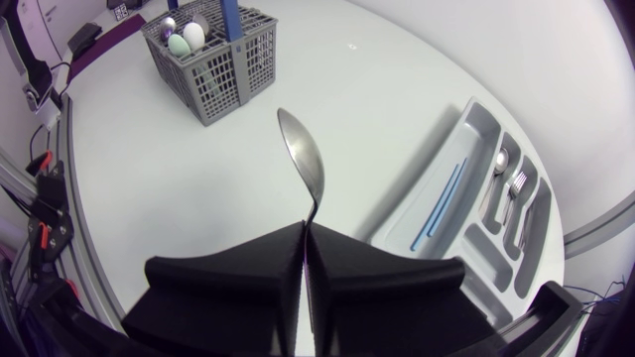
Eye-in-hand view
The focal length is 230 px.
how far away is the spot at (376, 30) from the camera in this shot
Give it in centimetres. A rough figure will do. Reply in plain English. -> The distance between the lens and the spot at (376, 30) is 52 cm.
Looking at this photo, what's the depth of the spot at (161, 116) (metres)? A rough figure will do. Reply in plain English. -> The range from the camera to the spot at (161, 116) is 0.32 m.
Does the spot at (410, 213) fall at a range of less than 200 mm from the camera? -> Nope
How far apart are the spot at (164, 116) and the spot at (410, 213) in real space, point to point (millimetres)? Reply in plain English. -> Measured in 3D, the distance from the spot at (164, 116) to the spot at (410, 213) is 405 mm.
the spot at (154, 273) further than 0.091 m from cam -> Nope
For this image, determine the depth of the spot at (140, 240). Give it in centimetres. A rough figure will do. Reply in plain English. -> Seen from the camera, the spot at (140, 240) lies at a depth of 22 cm.
